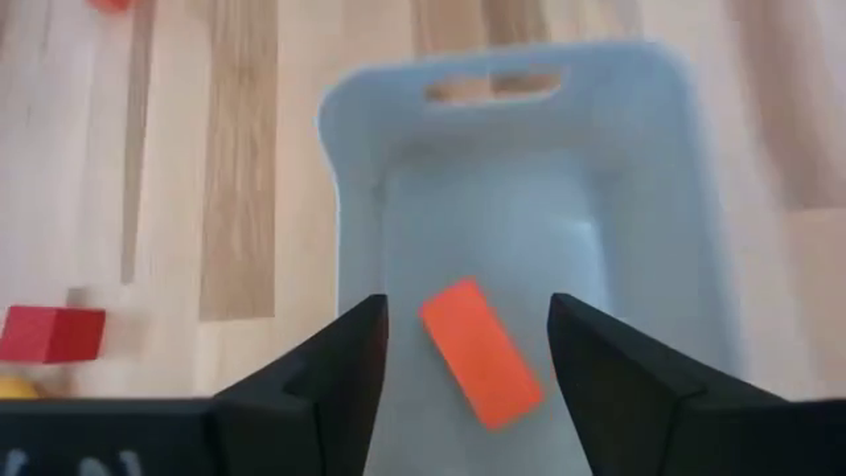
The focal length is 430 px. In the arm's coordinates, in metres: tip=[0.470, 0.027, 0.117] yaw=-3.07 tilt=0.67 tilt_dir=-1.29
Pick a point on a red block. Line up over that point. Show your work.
Red block: at (483, 351)
Going straight down, the gripper lands at: (482, 335)
Error right in the image ≈ 0.000 m
Error up in the image ≈ -0.006 m
Image right, in the arm's axes = (cos(yaw), sin(yaw)) = (cos(-3.07), sin(-3.07)) = (-0.997, -0.072)
Image up, in the arm's axes = (-sin(yaw), cos(yaw)) = (0.072, -0.997)
Move = error right · image right + error up · image up = 0.000 · (-0.997, -0.072) + (-0.006) · (0.072, -0.997) = (0.000, 0.006) m
Goal = tip + move = (0.470, 0.027) + (0.000, 0.006) = (0.470, 0.033) m
Length of the move = √(0.000² + 0.006²) = 0.006 m
Lined up before the move (within 0.02 m)? 0.006 < 0.02, so yes
